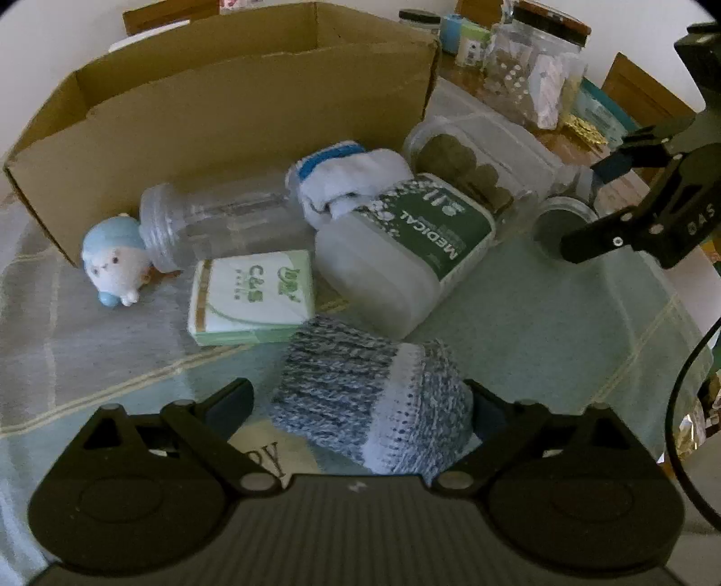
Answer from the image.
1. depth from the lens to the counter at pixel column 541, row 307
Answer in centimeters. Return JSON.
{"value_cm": 18.9}
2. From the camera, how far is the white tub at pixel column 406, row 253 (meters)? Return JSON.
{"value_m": 0.150}
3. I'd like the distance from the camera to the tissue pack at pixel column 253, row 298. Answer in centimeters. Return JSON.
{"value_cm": 15.9}
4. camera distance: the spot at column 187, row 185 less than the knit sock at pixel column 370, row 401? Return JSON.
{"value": false}
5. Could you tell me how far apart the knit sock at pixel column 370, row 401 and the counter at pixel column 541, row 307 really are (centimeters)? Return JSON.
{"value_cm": 13.6}
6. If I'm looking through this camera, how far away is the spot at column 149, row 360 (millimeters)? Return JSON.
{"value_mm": 157}
